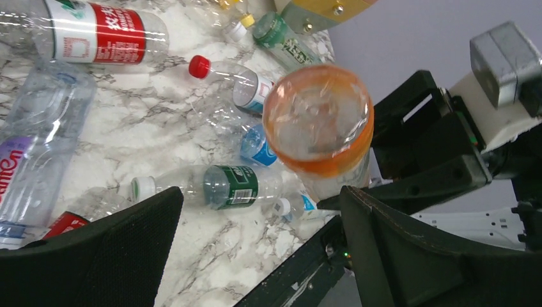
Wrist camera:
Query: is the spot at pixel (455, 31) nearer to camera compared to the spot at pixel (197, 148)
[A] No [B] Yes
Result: A
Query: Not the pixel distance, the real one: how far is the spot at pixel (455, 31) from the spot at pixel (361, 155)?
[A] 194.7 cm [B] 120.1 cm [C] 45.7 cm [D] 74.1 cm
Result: D
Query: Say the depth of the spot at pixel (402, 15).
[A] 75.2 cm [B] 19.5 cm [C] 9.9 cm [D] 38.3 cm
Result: A
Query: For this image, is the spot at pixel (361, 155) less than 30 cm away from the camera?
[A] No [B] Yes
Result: B
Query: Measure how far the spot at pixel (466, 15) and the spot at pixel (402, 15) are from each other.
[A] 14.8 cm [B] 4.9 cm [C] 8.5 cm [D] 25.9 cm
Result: A
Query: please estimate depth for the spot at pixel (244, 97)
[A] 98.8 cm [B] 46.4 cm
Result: B
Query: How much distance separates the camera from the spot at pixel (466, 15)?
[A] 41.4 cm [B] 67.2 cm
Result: B
